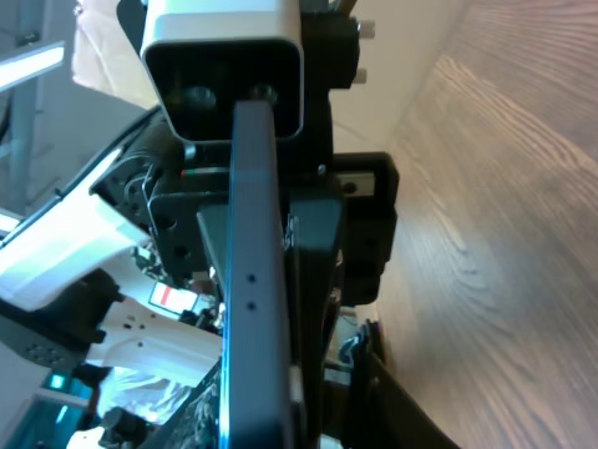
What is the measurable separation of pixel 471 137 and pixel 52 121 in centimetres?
403.9

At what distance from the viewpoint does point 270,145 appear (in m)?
0.08

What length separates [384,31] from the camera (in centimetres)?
81.1

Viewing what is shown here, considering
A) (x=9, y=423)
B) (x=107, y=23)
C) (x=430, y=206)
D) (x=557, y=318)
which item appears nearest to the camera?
(x=557, y=318)

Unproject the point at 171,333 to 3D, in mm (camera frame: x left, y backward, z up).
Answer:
(136, -435, -116)

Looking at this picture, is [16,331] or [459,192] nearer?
[16,331]

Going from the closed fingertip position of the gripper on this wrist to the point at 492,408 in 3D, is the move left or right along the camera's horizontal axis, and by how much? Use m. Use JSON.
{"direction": "right", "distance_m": 0.176}

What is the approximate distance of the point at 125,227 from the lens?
0.931ft

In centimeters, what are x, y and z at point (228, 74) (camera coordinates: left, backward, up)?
(1.9, -11.2, 4.2)

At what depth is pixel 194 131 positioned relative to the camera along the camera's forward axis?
13.0 centimetres

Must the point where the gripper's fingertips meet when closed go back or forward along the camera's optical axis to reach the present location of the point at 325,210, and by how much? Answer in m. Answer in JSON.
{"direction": "forward", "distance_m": 0.040}

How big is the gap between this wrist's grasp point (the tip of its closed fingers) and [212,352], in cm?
38.1

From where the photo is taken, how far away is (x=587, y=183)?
356 mm

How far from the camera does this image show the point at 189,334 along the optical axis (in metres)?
0.45

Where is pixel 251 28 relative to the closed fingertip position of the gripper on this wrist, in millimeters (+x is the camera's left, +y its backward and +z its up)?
(15, -8, 85)

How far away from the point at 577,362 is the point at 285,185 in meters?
0.30

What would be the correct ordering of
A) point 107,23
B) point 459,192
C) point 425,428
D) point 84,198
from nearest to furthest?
point 425,428
point 84,198
point 459,192
point 107,23

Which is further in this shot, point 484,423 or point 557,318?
point 484,423

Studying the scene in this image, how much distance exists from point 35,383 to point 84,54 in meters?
4.01

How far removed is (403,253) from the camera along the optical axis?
25.33 inches

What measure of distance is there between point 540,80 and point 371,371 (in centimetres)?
52.2

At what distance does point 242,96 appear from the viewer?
120mm

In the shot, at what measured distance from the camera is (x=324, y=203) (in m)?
0.14

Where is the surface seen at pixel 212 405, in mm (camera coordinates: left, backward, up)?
(14, -64, -29)

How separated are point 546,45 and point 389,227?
1.548 ft

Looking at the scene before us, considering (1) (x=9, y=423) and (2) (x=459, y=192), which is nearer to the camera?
(2) (x=459, y=192)

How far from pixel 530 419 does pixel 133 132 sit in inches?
15.10
